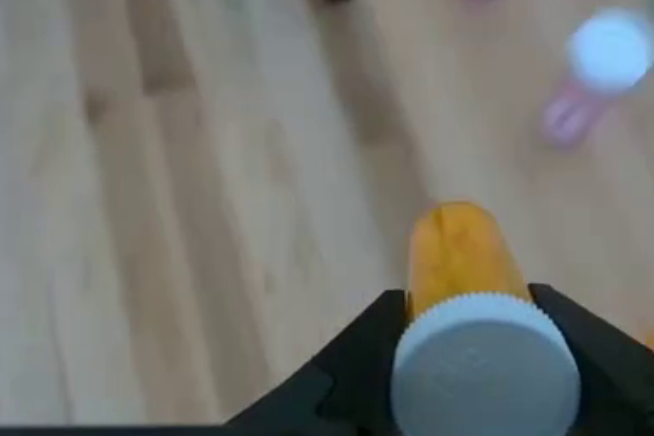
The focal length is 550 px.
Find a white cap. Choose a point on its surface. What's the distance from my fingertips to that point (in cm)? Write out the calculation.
Where the fingertips would meet: pixel (462, 311), depth ≈ 10.9 cm
White cap: pixel (486, 368), depth ≈ 7.3 cm
Forward = object depth - fingertip depth = 7.3 - 10.9 = -3.6 cm
Right of the fingertips ≈ 0.0 cm
Down from the fingertips ≈ 0.1 cm
Straight-line distance = sqrt(forward^2 + right^2 + down^2) = sqrt((-3.6)^2 + 0.0^2 + 0.1^2) = 3.6 cm
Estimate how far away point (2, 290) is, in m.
0.356
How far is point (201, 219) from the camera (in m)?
0.373
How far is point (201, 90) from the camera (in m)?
0.394
